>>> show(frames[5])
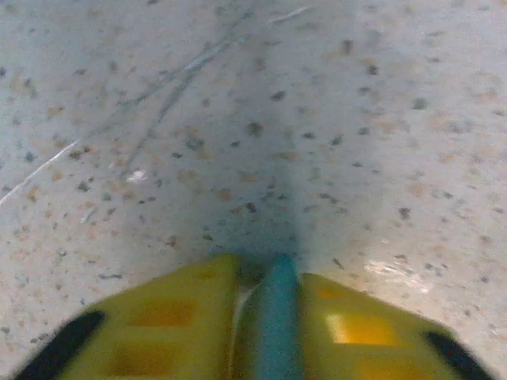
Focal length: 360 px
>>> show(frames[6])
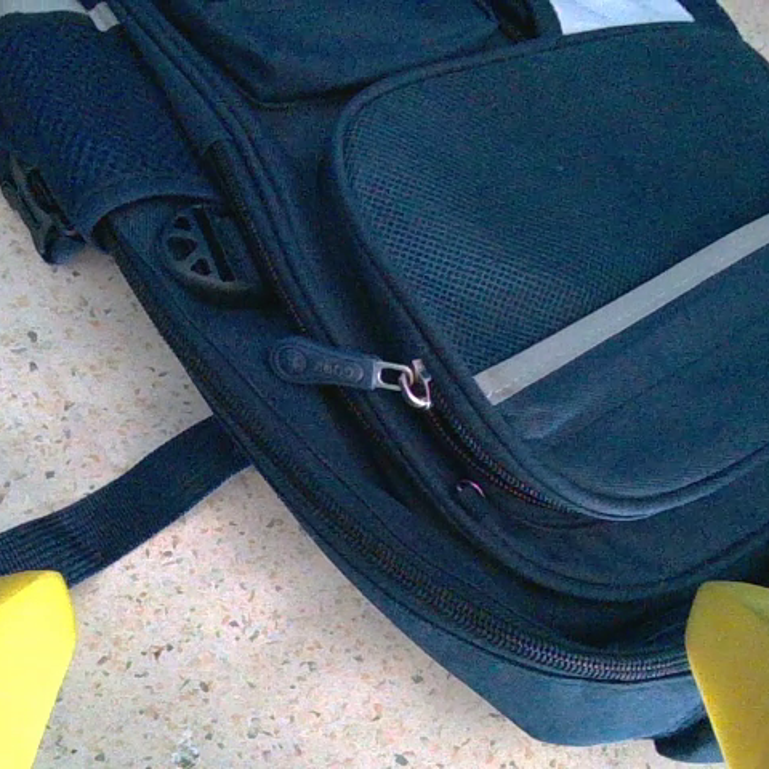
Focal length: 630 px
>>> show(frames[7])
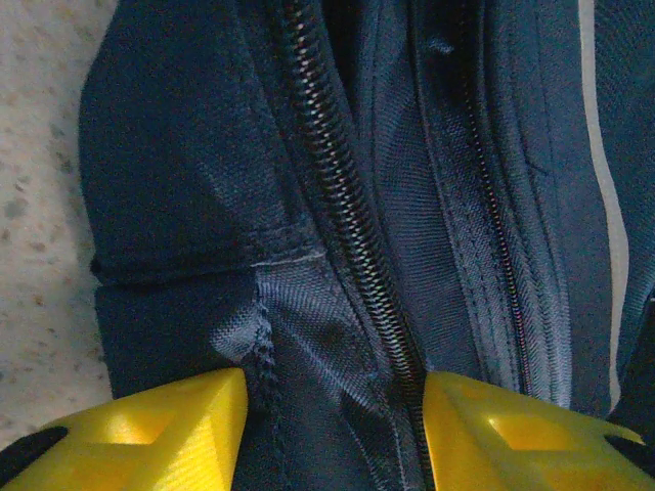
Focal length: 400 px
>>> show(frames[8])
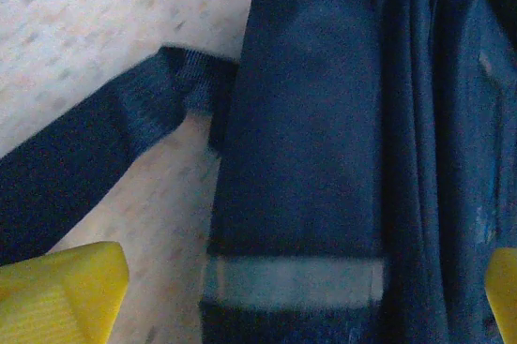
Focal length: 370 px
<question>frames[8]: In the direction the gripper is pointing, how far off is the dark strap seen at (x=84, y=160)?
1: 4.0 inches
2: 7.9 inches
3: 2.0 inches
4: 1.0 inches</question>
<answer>4</answer>
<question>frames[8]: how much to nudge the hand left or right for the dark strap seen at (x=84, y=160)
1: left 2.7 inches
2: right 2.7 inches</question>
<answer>1</answer>
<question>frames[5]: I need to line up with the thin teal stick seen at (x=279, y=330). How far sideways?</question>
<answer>right 0.1 inches</answer>
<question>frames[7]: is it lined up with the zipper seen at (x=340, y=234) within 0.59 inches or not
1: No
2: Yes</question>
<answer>1</answer>
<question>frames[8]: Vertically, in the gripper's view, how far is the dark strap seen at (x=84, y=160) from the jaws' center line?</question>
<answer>up 0.6 inches</answer>
